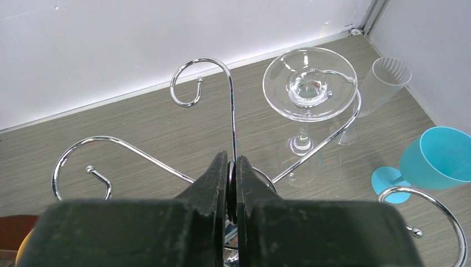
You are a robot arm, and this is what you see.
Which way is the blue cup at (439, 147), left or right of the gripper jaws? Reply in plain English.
For the blue cup, it's right.
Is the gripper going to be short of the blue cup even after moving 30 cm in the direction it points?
no
